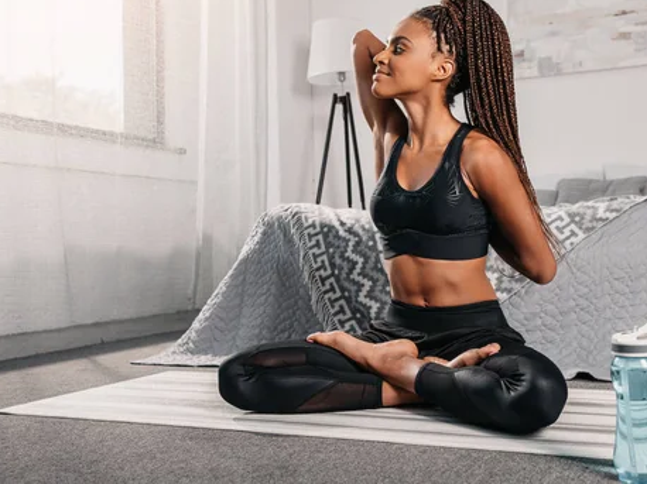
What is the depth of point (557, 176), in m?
4.18
